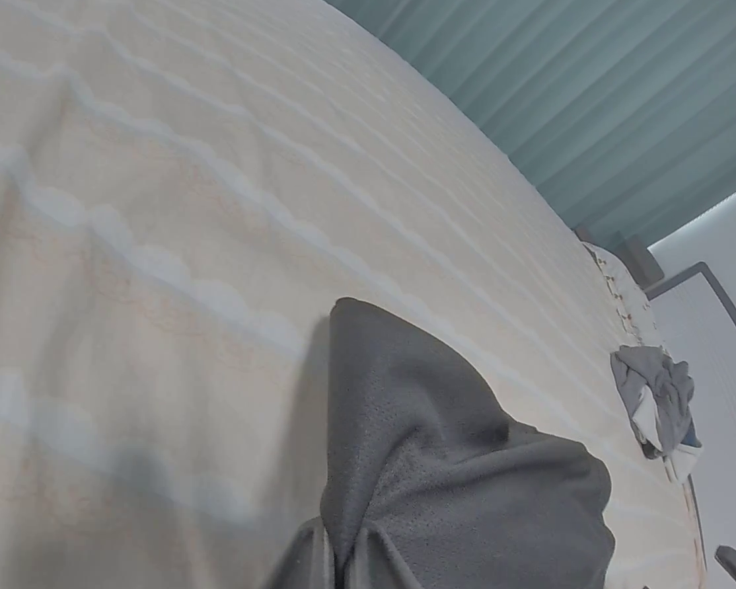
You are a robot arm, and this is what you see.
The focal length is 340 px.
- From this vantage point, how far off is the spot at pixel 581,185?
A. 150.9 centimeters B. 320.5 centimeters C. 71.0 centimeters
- A
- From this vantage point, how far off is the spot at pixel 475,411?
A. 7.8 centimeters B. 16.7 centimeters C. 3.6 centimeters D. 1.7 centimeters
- B
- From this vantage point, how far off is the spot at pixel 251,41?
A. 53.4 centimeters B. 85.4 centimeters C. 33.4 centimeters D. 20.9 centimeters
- C
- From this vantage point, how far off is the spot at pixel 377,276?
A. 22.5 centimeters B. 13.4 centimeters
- A
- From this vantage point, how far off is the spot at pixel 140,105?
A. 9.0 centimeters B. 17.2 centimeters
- B
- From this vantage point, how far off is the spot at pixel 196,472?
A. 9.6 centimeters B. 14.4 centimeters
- A
